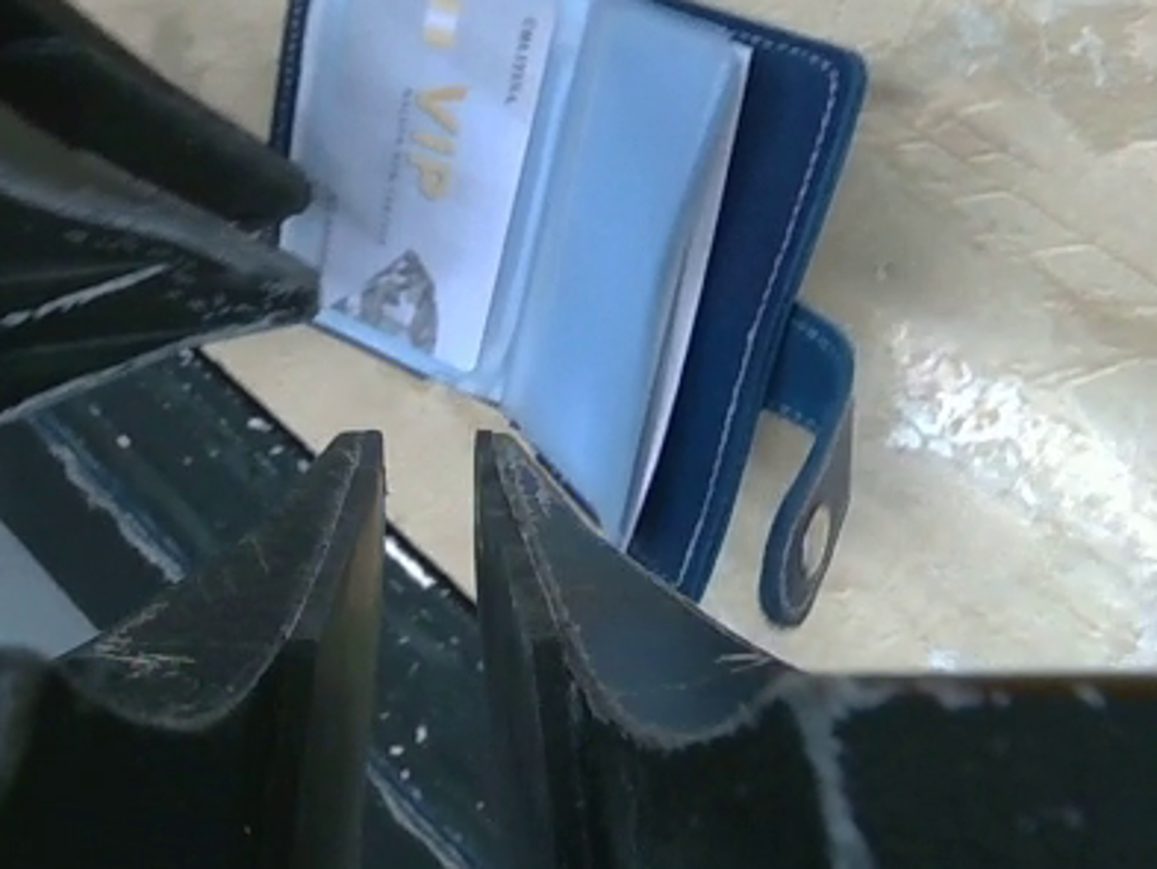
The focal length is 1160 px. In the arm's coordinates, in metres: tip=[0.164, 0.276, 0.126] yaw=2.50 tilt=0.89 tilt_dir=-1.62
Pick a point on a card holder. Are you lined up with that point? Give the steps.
Card holder: at (628, 316)
Where the gripper would land if lowered straight down: (661, 357)
Offset right in the picture ≈ -0.011 m
Offset up in the picture ≈ 0.006 m
Picture right, in the arm's axes = (cos(yaw), sin(yaw)) = (cos(2.50), sin(2.50)) = (-0.801, 0.598)
Picture up, in the arm's axes = (-sin(yaw), cos(yaw)) = (-0.598, -0.801)
Move = offset right × picture right + offset up × picture up = -0.011 × (-0.801, 0.598) + 0.006 × (-0.598, -0.801) = (0.005, -0.011) m
Target = tip + move = (0.164, 0.276) + (0.005, -0.011) = (0.169, 0.265) m
Length of the move = √(0.005² + (-0.011)²) = 0.012 m
Lined up (within 0.02 m)? 0.012 < 0.02, so yes
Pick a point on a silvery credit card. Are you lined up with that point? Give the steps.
Silvery credit card: at (425, 48)
Where the gripper would land if lowered straight down: (661, 357)
Offset right in the picture ≈ -0.067 m
Offset up in the picture ≈ 0.058 m
Picture right, in the arm's axes = (cos(yaw), sin(yaw)) = (cos(2.50), sin(2.50)) = (-0.801, 0.598)
Picture up, in the arm's axes = (-sin(yaw), cos(yaw)) = (-0.598, -0.801)
Move = offset right × picture right + offset up × picture up = -0.067 × (-0.801, 0.598) + 0.058 × (-0.598, -0.801) = (0.019, -0.087) m
Target = tip + move = (0.164, 0.276) + (0.019, -0.087) = (0.183, 0.189) m
Length of the move = √(0.019² + (-0.087)²) = 0.089 m
Lined up (within 0.02 m)? 0.089 ≥ 0.02, so no
